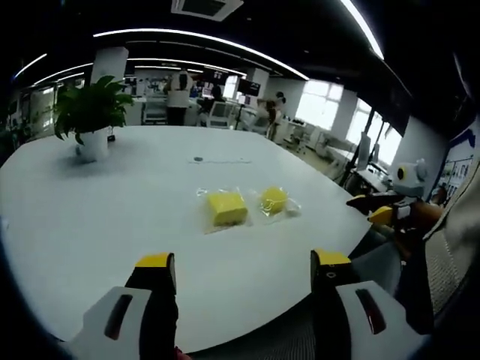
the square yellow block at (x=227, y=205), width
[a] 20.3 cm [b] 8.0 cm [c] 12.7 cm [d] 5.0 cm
b
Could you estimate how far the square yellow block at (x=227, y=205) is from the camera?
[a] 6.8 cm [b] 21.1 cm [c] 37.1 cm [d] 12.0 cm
c
